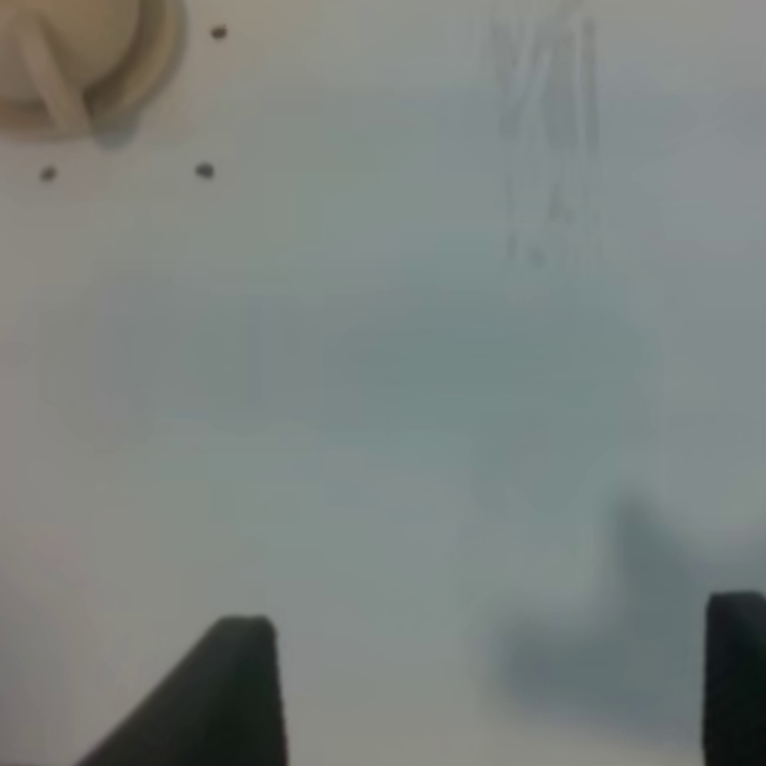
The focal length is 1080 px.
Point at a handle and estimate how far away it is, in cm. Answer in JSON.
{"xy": [64, 101], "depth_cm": 42.4}
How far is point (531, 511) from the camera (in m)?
0.379
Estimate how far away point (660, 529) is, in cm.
37.5
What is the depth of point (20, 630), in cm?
37.1
